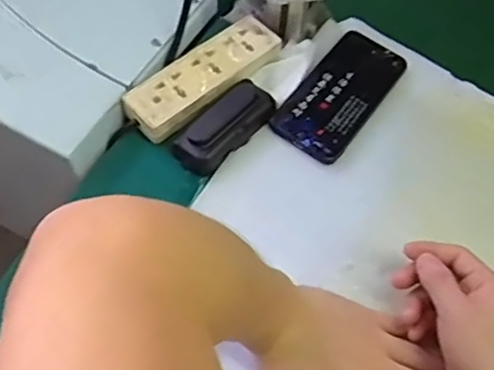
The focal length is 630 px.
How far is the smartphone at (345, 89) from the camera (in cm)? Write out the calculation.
Opposite edges: (377, 43), (297, 147)
Physical size parallel to the image plane ≈ 13.2 cm
Size in pixels = √((377 - 297)² + (147 - 43)²) = 131 px
Distance from the camera = focal length · physical size / size in pixels = 630 · 13.2 / 131 = 63.5 cm
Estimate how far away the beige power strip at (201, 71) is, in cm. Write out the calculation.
Opposite edges: (136, 124), (267, 28)
Physical size parallel to the image plane ≈ 16.3 cm
Size in pixels = √((267 - 136)² + (124 - 28)²) = 162 px
Distance from the camera = focal length · physical size / size in pixels = 630 · 16.3 / 162 = 63.4 cm
